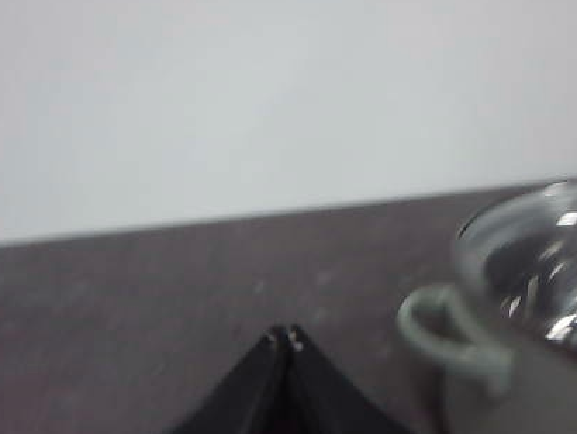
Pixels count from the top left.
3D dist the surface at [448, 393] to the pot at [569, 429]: 101 millimetres
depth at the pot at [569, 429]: 279 millimetres
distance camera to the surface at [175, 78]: 750 millimetres
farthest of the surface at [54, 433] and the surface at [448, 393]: the surface at [54, 433]
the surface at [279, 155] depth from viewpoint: 805 millimetres
